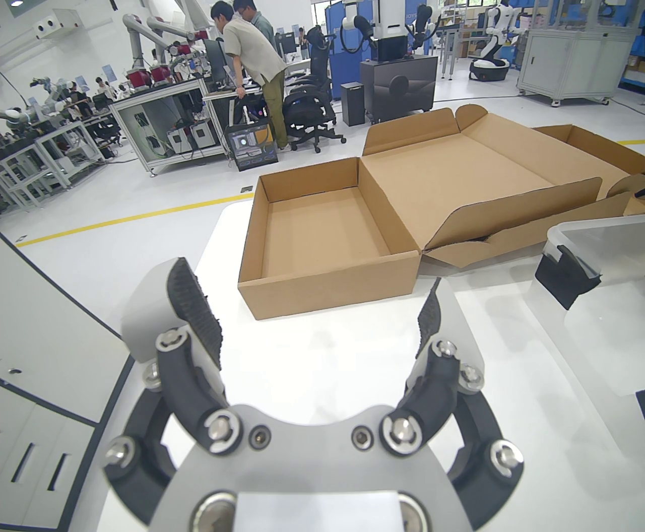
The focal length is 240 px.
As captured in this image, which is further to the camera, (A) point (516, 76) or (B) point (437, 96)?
(A) point (516, 76)

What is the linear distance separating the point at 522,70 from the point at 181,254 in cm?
524.5

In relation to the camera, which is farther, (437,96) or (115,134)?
(115,134)

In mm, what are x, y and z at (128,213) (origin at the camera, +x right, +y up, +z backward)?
(-1866, 564, -2363)

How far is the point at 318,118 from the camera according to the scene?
2.720m

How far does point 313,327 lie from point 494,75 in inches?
237.93

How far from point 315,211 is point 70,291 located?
2.092 metres

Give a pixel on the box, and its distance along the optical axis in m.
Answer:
(322,227), 0.438 m

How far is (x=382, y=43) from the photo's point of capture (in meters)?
2.642

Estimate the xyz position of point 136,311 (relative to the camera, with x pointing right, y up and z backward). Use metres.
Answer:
(-0.059, -0.014, -0.079)

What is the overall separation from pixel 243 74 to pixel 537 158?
3.062 meters

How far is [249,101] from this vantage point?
260.8cm

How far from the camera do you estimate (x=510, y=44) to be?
4103 mm

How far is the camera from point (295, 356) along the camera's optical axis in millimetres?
271

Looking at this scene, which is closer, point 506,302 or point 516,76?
point 506,302

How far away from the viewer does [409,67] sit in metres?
2.661

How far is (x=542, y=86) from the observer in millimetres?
3027

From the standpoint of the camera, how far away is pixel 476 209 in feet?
0.750
